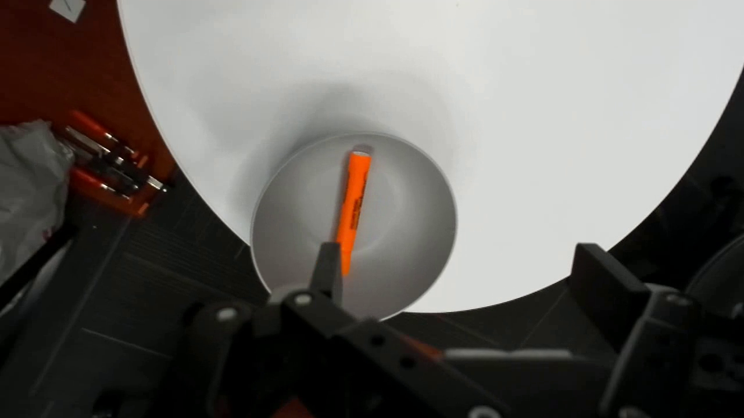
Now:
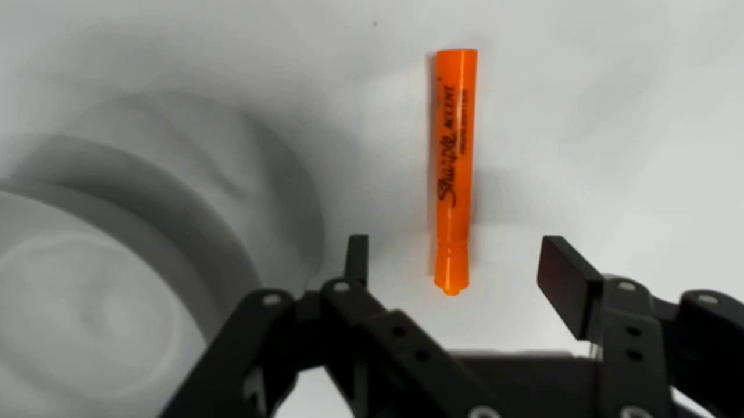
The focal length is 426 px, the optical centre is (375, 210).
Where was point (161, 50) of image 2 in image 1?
[356, 49]
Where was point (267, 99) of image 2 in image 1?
[411, 58]
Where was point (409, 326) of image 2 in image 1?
on the gripper
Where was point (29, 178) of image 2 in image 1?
[304, 139]
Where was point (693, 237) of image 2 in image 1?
[639, 62]
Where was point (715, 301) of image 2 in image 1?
on the gripper
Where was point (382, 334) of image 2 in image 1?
on the gripper
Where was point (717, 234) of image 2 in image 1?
[651, 56]
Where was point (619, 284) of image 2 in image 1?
on the gripper
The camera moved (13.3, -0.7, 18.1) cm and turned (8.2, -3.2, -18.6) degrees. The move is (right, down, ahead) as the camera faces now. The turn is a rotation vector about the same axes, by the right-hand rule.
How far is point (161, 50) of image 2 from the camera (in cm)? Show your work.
In image 1: (356, 49)
Lens distortion: small
Without the rotation = (356, 49) rotated by (-8.2, 3.2, 18.6) degrees = (420, 120)
Disparity in x = 420 - 161 = 259 px
Pixels from centre = 420 - 375 = 45 px
Depth = (focal length * move right - pixels from centre * move ahead) / disparity = (426 * 13.3 - 45 * 18.1) / 259 = (5665.8 - 814.5) / 259 = 4851.3 / 259 = 18.7 cm
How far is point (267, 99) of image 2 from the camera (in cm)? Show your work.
In image 1: (411, 58)
Lens distortion: small
Without the rotation = (411, 58) rotated by (-8.2, 3.2, 18.6) degrees = (469, 144)
Disparity in x = 469 - 267 = 202 px
Pixels from centre = 469 - 375 = 94 px
Depth = (focal length * move right - pixels from centre * move ahead) / disparity = (426 * 13.3 - 94 * 18.1) / 202 = (5665.8 - 1701.4) / 202 = 3964.4 / 202 = 19.6 cm
